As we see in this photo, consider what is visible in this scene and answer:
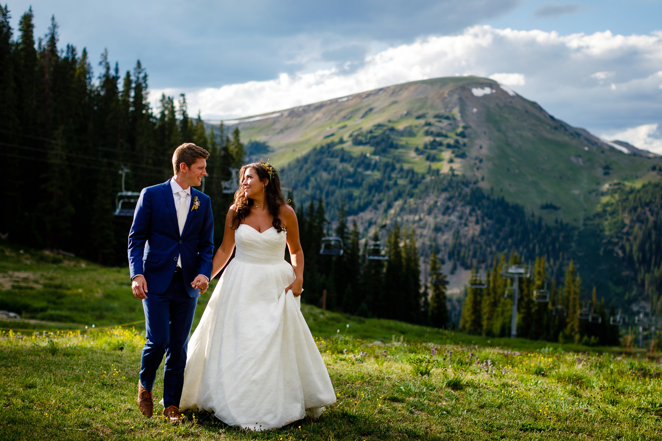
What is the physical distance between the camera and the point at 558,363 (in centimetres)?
966

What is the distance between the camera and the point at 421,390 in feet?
21.7

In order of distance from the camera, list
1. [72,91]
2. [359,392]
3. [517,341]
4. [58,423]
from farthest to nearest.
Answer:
[72,91]
[517,341]
[359,392]
[58,423]

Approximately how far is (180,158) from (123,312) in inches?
911

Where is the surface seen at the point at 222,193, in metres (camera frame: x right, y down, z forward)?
(-14.17, -3.51, 62.00)

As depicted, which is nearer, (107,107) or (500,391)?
(500,391)

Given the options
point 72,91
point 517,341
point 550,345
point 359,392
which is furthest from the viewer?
point 72,91

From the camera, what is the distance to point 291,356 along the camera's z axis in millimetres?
5344

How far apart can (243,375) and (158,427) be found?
38.9 inches

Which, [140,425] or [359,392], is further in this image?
[359,392]

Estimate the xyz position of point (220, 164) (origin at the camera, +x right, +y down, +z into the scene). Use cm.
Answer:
(-1430, -729, 6138)

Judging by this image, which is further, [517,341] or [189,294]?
[517,341]

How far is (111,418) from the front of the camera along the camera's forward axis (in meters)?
5.03

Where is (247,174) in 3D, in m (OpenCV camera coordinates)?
(-1.00, -0.55, 5.68)

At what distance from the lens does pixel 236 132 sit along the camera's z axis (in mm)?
71125

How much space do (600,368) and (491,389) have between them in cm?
367

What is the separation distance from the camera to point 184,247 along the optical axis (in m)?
5.34

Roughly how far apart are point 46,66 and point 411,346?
72.2m

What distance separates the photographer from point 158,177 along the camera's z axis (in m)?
61.1

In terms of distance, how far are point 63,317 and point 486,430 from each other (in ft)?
77.2

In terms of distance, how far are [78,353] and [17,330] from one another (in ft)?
27.6

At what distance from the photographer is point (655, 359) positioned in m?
12.4

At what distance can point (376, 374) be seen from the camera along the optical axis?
7.60 metres
